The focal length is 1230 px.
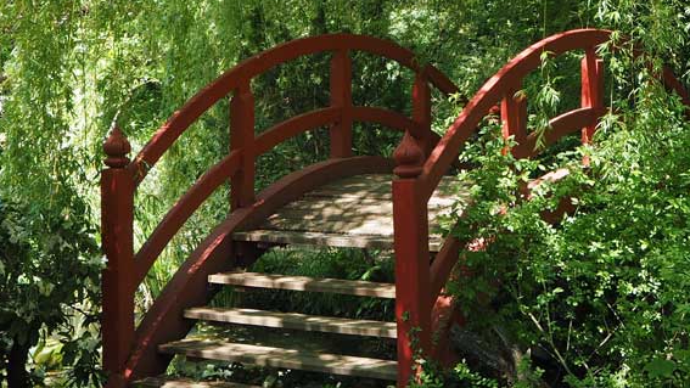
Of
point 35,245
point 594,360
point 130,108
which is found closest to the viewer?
point 35,245

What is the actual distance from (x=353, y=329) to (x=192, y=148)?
206 centimetres

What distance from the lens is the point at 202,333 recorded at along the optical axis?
6135 millimetres

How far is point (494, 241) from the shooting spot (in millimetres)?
5318

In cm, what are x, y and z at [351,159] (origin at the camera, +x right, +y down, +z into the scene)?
(3, -19, 670)

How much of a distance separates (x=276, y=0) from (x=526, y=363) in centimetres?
303

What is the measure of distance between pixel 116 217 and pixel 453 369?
1.57 metres

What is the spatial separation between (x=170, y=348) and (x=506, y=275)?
151 cm

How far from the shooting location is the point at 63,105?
5.79m

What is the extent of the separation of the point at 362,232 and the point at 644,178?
1.30 meters

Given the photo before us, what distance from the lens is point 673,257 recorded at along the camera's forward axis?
4.72 m

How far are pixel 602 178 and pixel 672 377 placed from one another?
1.38m

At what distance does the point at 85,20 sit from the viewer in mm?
6234

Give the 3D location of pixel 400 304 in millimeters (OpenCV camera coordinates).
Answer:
(230, 450, 5046)

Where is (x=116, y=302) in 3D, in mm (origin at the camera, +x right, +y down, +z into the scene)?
(-978, 463, 5425)

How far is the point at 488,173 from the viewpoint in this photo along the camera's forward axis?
17.6 ft

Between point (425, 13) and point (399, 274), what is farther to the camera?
point (425, 13)

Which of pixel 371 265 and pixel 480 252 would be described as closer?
pixel 480 252

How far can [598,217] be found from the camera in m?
5.17

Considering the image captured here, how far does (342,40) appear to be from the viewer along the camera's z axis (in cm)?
626

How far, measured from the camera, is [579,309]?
6.45 m

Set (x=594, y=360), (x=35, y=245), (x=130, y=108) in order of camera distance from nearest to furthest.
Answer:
(x=35, y=245) → (x=594, y=360) → (x=130, y=108)

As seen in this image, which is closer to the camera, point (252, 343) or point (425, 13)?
point (252, 343)
